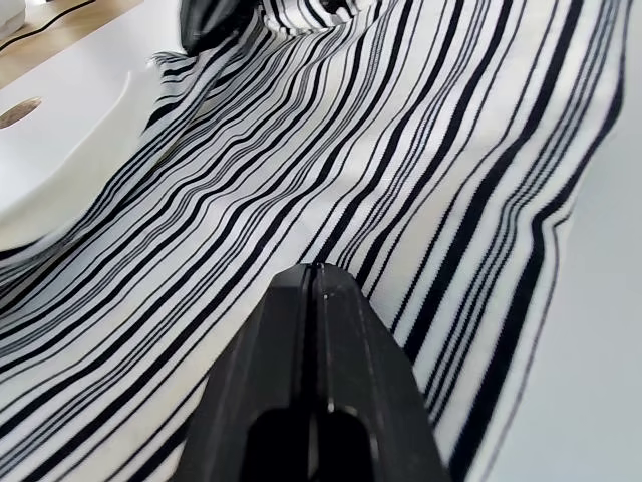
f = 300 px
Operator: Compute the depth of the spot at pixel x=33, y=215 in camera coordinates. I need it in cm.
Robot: About 14 centimeters from the camera.
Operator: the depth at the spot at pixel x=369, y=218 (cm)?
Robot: Depth: 11 centimeters.
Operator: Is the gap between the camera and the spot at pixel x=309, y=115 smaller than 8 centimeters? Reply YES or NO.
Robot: NO
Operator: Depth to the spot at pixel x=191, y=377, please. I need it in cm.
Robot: 9 centimeters.
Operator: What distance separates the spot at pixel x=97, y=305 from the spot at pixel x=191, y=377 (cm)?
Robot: roughly 6 centimeters
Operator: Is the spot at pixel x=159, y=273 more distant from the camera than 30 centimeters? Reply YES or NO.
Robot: NO
